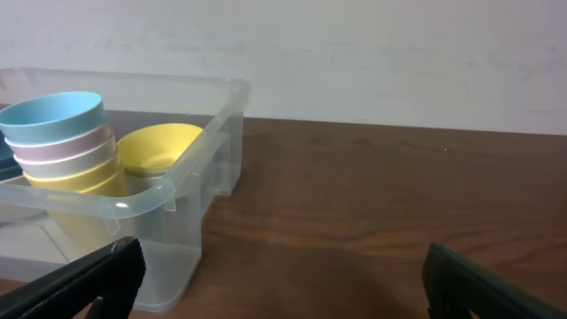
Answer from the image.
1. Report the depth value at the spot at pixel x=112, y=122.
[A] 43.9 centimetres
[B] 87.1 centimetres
A
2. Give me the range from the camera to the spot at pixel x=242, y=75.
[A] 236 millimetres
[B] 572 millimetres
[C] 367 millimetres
B
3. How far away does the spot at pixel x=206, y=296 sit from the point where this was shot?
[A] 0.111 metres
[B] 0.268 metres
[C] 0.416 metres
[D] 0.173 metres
B
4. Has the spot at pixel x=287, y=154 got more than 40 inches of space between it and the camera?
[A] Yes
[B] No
B
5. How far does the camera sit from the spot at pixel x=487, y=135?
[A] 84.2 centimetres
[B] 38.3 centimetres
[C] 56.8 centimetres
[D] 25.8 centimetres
C
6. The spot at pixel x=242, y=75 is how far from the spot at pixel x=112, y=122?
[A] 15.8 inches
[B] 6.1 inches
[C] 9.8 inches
C
